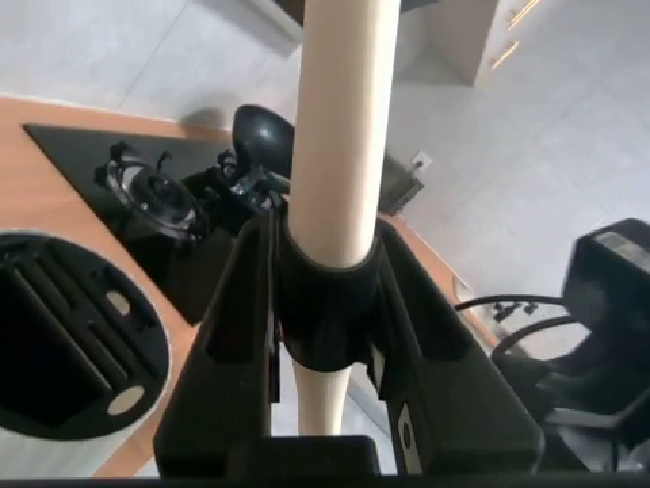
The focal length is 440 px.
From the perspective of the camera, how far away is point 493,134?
162.4 cm

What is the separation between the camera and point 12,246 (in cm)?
24.4

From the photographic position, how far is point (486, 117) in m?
1.61

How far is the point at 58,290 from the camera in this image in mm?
255

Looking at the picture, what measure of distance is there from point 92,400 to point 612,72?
70.07 inches

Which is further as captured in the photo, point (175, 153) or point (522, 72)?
point (522, 72)

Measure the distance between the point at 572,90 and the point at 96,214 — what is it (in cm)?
157.1

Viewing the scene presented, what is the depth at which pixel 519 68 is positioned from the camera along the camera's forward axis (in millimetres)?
1586

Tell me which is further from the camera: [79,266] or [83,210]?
[83,210]

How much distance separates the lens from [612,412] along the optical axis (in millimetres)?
197

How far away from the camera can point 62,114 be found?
0.66m

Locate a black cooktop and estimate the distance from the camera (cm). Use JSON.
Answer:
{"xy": [153, 190], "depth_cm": 68.4}

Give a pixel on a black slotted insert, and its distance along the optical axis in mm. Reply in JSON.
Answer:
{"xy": [30, 338], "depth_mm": 232}

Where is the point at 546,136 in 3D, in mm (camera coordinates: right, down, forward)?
(765, -374, 1597)

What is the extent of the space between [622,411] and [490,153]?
1560 mm

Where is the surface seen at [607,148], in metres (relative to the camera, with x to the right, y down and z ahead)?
(0.942, -0.320, 1.553)

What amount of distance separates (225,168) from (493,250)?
1148 mm

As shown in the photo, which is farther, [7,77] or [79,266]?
[7,77]

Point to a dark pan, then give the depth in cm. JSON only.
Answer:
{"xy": [259, 129], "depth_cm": 111.1}

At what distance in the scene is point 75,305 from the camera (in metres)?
0.26
